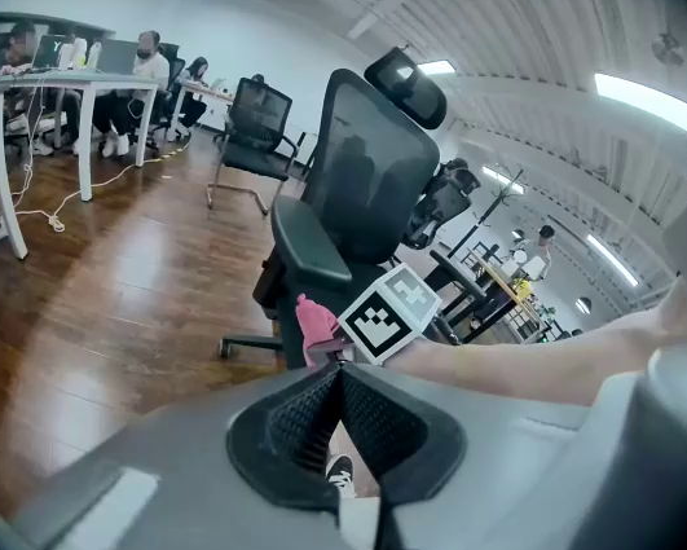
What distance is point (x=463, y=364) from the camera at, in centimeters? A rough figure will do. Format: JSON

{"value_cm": 16}

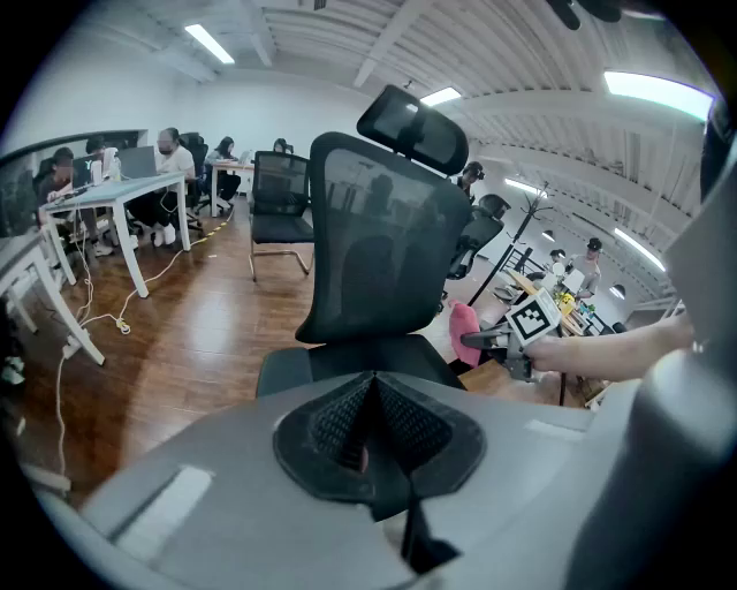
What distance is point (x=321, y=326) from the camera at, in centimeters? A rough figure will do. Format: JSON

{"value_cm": 44}

